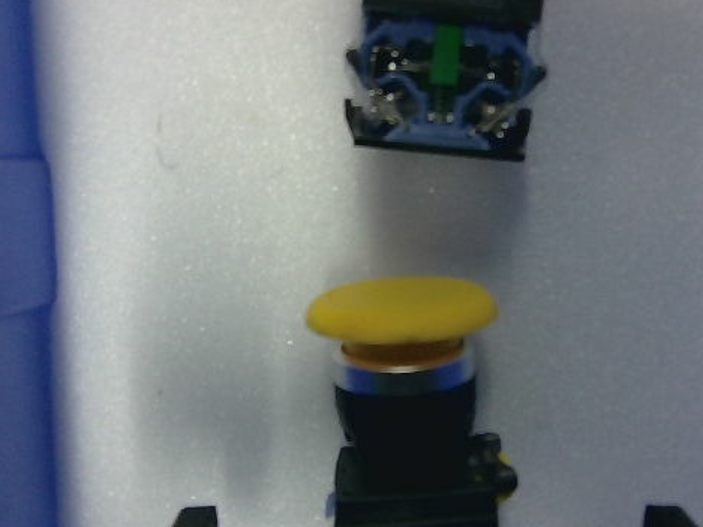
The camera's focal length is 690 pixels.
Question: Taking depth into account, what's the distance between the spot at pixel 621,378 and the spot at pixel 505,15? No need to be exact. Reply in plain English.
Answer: Just about 9 centimetres.

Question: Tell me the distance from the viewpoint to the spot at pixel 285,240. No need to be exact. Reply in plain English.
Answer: Close to 16 centimetres.

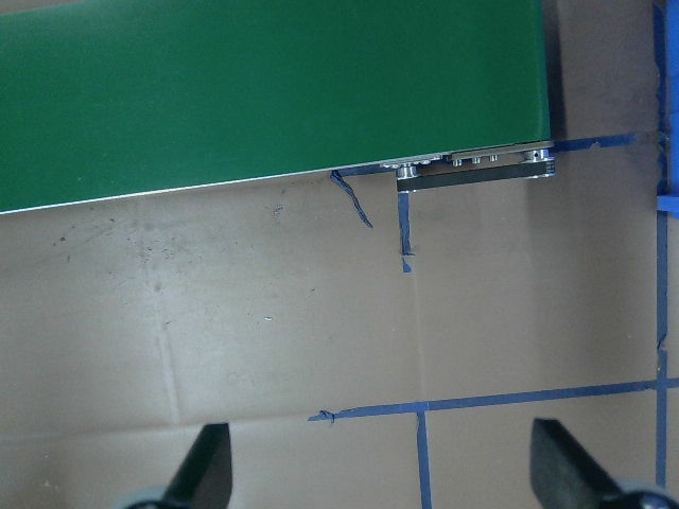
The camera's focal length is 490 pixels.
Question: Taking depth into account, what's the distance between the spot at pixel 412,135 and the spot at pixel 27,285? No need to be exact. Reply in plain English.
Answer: Just about 40 centimetres.

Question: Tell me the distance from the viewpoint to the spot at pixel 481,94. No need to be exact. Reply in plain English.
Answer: Close to 38 centimetres.

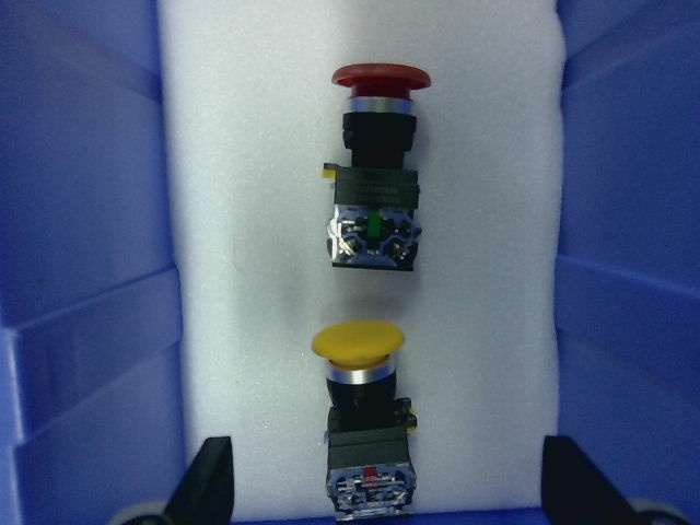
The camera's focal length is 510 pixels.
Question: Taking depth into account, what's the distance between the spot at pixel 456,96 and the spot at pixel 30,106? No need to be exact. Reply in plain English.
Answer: Just about 16 centimetres.

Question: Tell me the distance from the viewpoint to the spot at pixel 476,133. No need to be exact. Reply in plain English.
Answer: Close to 22 centimetres.

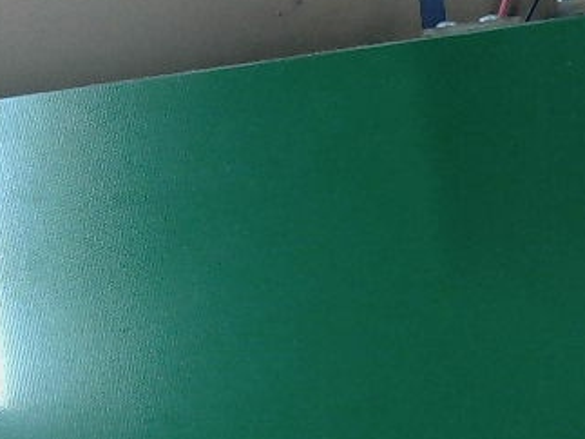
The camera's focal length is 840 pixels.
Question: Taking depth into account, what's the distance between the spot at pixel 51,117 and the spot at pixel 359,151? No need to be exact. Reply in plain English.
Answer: Just about 11 centimetres.

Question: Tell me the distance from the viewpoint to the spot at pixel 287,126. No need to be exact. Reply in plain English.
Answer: Close to 29 centimetres.

